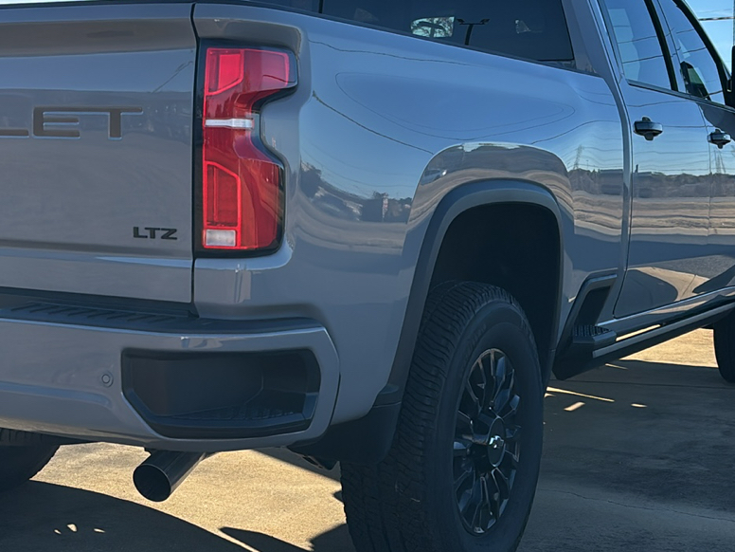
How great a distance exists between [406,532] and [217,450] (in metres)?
0.85

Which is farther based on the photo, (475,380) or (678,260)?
(678,260)

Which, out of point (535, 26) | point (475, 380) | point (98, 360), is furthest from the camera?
point (535, 26)

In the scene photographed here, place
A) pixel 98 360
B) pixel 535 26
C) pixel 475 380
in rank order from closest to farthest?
pixel 98 360 → pixel 475 380 → pixel 535 26

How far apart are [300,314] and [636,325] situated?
8.31 feet

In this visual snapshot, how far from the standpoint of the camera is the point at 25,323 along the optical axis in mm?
2919

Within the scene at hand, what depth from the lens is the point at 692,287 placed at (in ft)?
18.9

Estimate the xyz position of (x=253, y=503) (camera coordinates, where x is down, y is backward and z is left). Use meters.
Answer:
(0.84, -4.70, 0.43)

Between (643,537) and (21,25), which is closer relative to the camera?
(21,25)

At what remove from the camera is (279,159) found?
9.44 feet

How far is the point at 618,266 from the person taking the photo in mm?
4800

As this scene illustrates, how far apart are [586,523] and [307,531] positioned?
101 cm

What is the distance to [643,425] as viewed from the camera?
20.6ft

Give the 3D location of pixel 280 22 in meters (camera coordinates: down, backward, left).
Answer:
(-0.59, -2.88, 0.20)

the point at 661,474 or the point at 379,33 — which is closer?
the point at 379,33

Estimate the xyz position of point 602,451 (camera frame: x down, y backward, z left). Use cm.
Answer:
(77, -568, -103)

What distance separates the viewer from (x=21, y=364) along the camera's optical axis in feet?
9.63

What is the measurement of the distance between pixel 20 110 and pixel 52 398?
719 mm

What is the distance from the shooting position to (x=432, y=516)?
11.4ft

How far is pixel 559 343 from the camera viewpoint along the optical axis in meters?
4.48

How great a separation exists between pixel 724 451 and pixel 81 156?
3.74 metres

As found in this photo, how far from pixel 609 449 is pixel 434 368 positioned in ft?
8.13

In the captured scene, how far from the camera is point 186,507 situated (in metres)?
4.62
